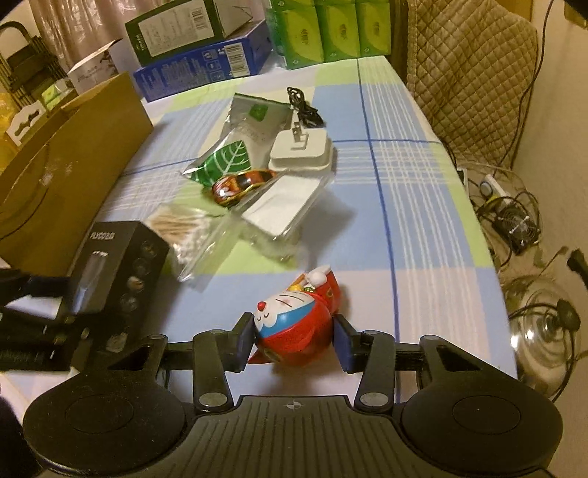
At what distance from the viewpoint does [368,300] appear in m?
0.195

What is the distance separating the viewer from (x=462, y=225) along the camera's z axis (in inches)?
8.45

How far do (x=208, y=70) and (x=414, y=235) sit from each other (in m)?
0.512

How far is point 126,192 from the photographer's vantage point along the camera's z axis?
1.073 ft

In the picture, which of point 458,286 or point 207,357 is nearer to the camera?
point 207,357

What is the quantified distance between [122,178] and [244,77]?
1.025ft

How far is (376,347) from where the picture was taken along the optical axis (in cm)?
8.4

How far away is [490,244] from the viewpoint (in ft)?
1.761

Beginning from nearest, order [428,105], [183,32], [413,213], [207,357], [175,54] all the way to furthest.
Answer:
[207,357] → [413,213] → [183,32] → [175,54] → [428,105]

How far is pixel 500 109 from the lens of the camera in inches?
20.42

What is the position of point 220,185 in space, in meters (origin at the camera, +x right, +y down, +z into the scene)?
(-0.066, -0.062, 0.240)

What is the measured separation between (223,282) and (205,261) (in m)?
0.029

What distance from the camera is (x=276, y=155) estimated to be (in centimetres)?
26.3

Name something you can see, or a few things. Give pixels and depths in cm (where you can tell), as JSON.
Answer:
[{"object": "glass dome", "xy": [543, 331]}, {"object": "plaid tablecloth", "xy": [415, 177], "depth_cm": 25.5}, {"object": "small fan", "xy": [518, 228], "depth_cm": 50.8}]

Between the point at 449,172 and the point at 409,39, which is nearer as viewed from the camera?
the point at 449,172

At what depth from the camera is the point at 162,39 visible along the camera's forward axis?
1.250 feet

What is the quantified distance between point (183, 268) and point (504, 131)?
34.07 inches

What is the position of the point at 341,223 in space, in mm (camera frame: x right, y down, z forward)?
(42, -27, 237)
